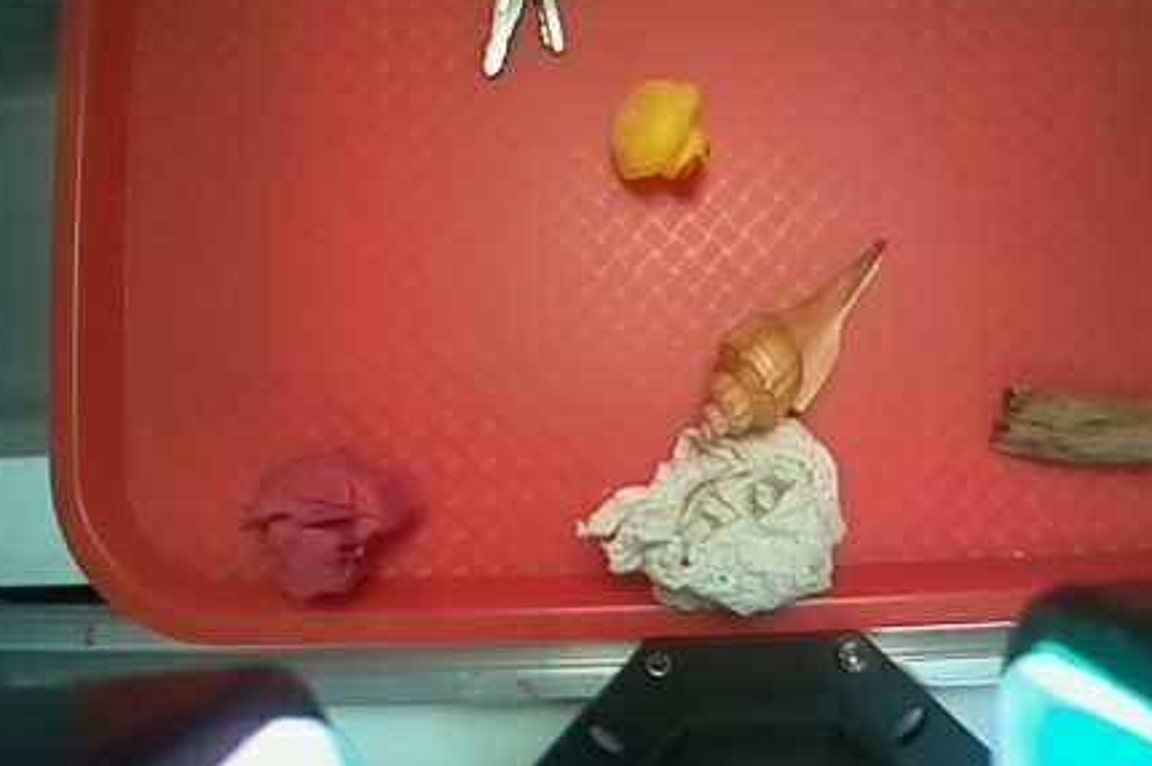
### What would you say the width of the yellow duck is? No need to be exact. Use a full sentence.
The real-world width of the yellow duck is close to 3cm.

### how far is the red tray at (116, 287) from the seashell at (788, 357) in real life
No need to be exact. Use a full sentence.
A string stretched from the seashell to the red tray would measure 22cm.

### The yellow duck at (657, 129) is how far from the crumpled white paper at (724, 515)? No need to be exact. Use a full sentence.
In the real scene, the crumpled white paper and the yellow duck are separated by 12cm, point to point.

